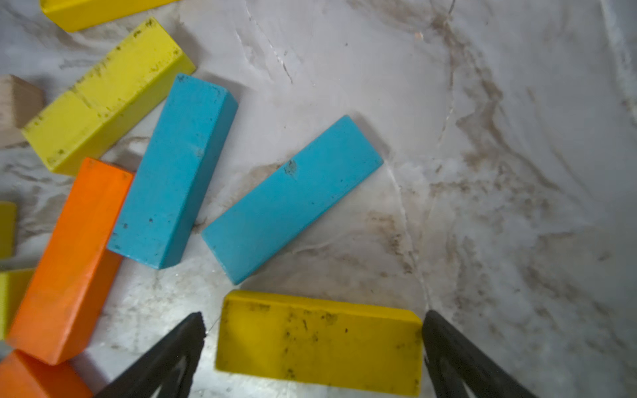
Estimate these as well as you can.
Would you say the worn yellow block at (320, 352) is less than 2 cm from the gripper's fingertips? Yes
